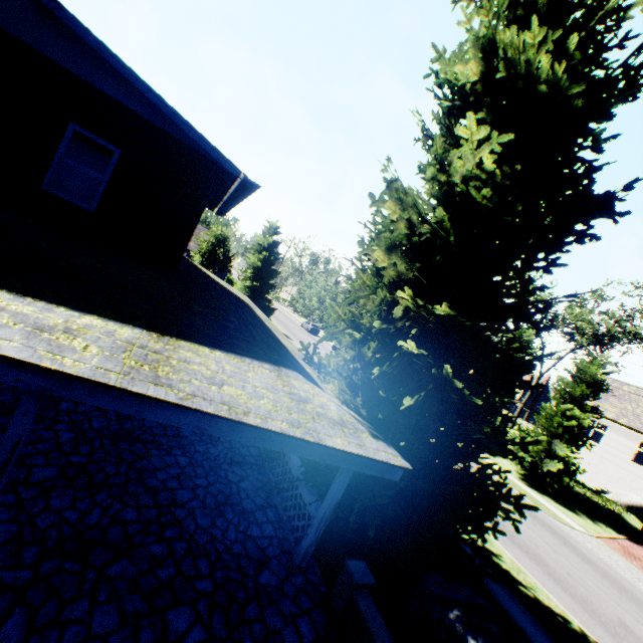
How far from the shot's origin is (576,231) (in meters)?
6.16

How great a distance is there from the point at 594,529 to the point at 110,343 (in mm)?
27930

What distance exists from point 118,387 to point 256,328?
5.76m

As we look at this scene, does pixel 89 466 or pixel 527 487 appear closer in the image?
pixel 89 466

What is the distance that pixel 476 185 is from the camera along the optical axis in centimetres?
666

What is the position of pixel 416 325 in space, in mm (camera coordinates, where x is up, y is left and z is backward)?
(-89, -2395, -8109)

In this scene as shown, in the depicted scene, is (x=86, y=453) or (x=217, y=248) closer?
(x=86, y=453)

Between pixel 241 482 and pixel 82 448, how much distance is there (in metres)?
3.60

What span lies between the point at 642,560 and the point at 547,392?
64.8 metres

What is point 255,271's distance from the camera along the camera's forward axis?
98.9 ft

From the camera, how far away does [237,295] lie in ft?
56.9

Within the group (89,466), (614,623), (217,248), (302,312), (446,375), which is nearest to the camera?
(446,375)

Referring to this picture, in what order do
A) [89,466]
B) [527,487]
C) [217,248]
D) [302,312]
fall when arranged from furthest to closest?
1. [302,312]
2. [217,248]
3. [527,487]
4. [89,466]

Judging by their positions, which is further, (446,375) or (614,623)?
(614,623)

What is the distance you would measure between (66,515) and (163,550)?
165cm

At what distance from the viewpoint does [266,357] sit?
6.91 meters

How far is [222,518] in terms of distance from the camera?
22.2ft

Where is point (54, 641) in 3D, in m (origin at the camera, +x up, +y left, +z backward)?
(-3.77, 3.14, -3.79)

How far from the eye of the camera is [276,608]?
5.46 metres

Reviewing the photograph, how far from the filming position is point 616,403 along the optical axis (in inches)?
1190

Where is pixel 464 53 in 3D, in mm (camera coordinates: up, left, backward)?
(5049, -2700, -6062)

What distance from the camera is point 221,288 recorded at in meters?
14.1

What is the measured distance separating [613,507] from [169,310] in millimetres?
33709
